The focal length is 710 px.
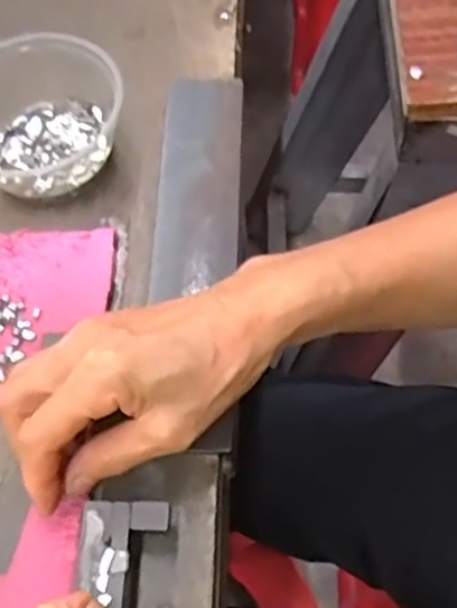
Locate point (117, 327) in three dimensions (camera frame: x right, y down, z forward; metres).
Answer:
(-0.048, 0.010, 0.305)

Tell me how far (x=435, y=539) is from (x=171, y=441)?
24.8cm

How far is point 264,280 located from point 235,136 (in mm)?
150

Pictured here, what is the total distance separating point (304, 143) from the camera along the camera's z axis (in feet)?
3.087

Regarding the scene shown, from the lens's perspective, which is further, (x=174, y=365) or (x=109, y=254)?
(x=109, y=254)

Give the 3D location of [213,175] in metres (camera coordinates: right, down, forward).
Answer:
(-0.009, -0.078, 0.429)

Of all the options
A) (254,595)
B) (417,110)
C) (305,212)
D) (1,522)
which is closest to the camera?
(1,522)

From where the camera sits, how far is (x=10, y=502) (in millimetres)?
339

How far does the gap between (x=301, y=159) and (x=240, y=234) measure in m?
0.596

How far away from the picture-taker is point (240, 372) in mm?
307

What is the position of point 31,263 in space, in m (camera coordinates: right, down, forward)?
(-0.111, -0.023, 0.401)

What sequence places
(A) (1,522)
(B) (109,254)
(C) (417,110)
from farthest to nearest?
1. (C) (417,110)
2. (B) (109,254)
3. (A) (1,522)

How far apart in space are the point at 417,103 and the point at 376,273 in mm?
228

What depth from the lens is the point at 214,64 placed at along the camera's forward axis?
479mm

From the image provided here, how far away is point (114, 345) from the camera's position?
0.972 ft

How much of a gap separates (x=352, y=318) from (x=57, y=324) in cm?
15.6

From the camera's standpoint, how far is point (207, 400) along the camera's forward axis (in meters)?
0.304

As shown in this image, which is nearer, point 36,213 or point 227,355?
point 227,355

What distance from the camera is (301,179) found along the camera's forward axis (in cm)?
104.3

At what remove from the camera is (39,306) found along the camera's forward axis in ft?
1.264

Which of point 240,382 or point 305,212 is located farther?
point 305,212

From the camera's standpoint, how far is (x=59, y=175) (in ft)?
1.385

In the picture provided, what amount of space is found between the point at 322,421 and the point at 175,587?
182 mm
